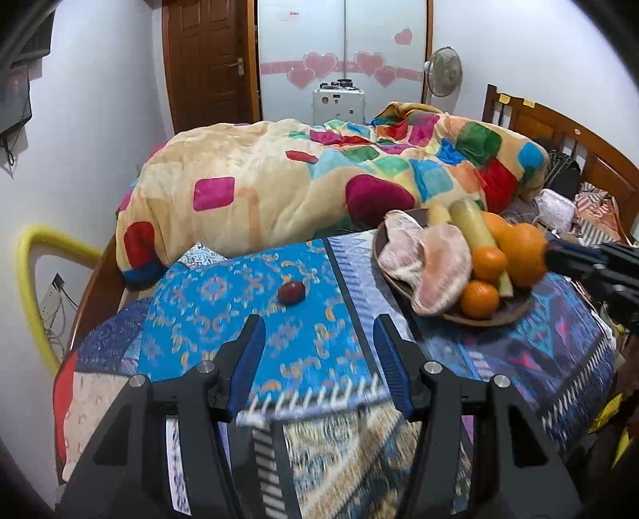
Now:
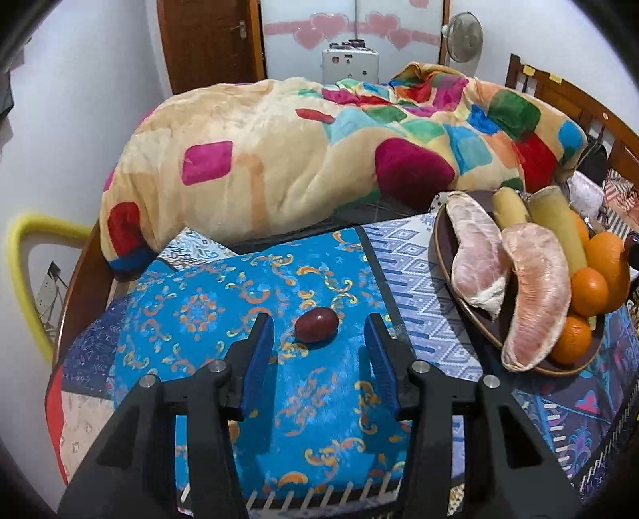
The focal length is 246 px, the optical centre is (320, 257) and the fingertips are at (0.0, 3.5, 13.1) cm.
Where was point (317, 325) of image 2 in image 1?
[292, 289]
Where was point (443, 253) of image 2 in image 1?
[377, 249]
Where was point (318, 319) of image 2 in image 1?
[292, 287]
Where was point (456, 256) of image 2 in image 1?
[384, 248]
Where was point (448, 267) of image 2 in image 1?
[378, 256]
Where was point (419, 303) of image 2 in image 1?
[361, 281]
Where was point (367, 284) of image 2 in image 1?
[327, 271]
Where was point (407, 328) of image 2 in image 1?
[351, 295]
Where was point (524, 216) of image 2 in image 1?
[445, 222]
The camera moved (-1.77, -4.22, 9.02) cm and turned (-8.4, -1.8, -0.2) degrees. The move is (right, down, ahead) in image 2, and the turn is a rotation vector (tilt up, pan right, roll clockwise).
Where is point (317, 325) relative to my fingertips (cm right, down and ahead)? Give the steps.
In image 1: (292, 289)
Lens distortion: small
With the camera's turn undone = (292, 289) rotated by (8.4, 1.8, 0.2) degrees = (300, 253)
Disparity in y = 253 − 325 = -72 px
Pixels from centre = 253 − 257 = -4 px
Depth = (focal length × move down − pixels from centre × move ahead) ÷ disparity = (246 × (-4.22) − (-4) × 9.02) ÷ (-72) = (-1038.12 − (-36.08)) ÷ (-72) = -1002.04 ÷ (-72) = 13.9 cm
Right of the camera = (x − centre x) × depth ÷ focal length = (317 − 320) × 13.9 ÷ 246 = -0.2 cm
Down from the camera = (y − centre y) × depth ÷ focal length = (325 − 257) × 13.9 ÷ 246 = 3.8 cm
Offset = (right, down, depth) − fingertips = (-0.2, 3.8, 13.9) − (0.0, 3.5, 13.1) = (-0.2, 0.3, 0.8) cm
Is that point where the fingertips would close? maybe
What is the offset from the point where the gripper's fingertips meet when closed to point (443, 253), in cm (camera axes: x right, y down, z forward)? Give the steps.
In image 1: (377, 249)
Lens distortion: too large to triangulate
Depth ≈ 15.4 cm
Right of the camera ≈ 8.4 cm
Down from the camera ≈ -0.3 cm
Offset = (right, down, depth) − fingertips = (8.4, -0.3, 15.4) − (0.0, 3.5, 13.1) = (8.4, -3.8, 2.3) cm
Is that point where the fingertips would close? no
